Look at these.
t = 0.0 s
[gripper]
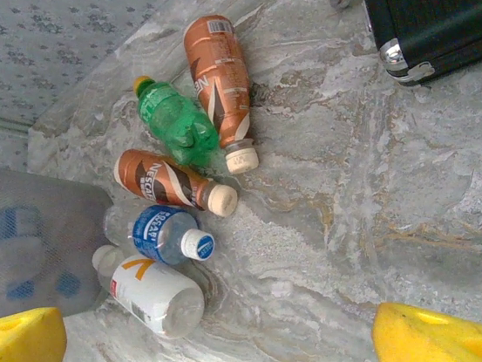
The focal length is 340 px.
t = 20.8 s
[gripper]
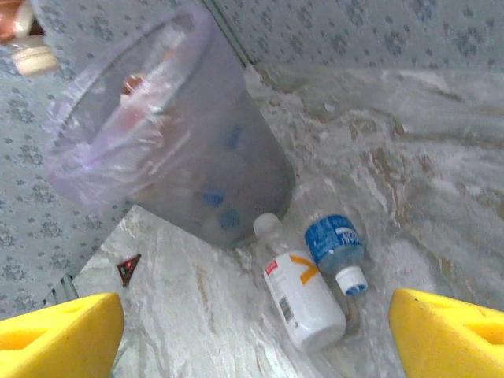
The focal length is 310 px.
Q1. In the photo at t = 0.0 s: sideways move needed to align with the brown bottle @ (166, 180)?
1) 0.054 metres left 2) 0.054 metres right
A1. 1) 0.054 metres left

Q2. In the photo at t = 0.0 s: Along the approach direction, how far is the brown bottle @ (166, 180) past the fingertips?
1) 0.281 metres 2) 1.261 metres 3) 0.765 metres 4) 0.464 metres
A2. 1) 0.281 metres

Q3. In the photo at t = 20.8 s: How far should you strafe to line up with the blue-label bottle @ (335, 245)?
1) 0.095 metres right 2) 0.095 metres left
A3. 1) 0.095 metres right

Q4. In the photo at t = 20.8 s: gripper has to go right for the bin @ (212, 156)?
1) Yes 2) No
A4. 2) No

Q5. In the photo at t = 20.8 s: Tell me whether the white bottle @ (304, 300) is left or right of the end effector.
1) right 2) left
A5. 1) right

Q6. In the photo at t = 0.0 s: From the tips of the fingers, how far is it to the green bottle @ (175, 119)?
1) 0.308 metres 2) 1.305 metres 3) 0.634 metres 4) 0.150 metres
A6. 1) 0.308 metres

